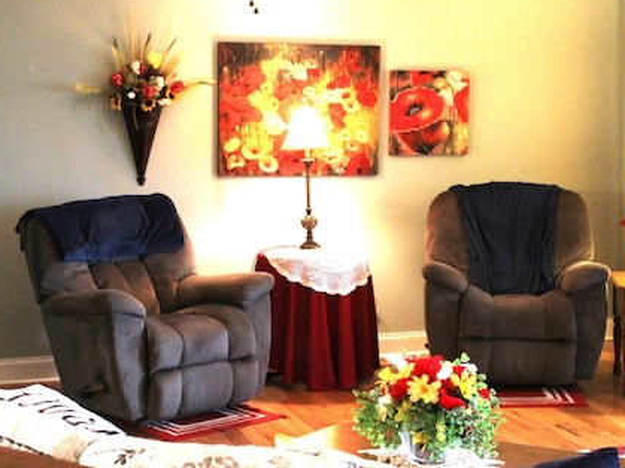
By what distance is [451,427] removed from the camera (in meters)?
3.00

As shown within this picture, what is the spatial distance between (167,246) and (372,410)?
9.00ft

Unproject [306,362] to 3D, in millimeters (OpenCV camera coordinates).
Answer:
(-31, 663, 5782)

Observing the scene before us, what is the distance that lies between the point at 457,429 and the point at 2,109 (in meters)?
3.71

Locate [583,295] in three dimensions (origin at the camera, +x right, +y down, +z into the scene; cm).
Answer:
(133, 30, 553)

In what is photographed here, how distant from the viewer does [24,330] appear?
19.8 ft

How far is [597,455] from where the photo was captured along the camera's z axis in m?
1.78

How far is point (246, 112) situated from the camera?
6.21 meters

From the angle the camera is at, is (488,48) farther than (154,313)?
Yes

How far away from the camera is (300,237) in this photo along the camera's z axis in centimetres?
638

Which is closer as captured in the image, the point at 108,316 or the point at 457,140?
the point at 108,316

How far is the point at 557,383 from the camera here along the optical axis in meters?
5.54

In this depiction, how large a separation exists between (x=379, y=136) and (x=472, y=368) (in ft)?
11.5

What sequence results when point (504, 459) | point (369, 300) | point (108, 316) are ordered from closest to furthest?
point (504, 459) < point (108, 316) < point (369, 300)

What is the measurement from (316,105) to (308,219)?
68cm

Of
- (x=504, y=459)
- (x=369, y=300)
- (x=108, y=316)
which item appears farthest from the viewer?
(x=369, y=300)

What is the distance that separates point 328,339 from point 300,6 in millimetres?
1893

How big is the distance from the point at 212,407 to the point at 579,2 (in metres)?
3.35

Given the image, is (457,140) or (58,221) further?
(457,140)

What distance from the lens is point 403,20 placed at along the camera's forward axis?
6.43m

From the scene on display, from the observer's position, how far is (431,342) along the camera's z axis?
18.4 feet

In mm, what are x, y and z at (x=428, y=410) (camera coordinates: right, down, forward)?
(310, 471, 3004)

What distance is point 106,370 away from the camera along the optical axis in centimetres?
489
